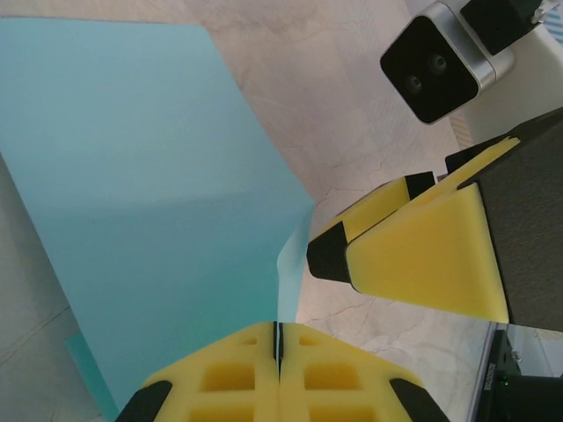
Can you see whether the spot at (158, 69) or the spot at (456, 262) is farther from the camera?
Farther: the spot at (158, 69)
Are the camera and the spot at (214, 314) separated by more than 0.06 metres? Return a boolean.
True
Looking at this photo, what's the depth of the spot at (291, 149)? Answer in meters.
The spot at (291, 149) sits about 0.222 metres away.
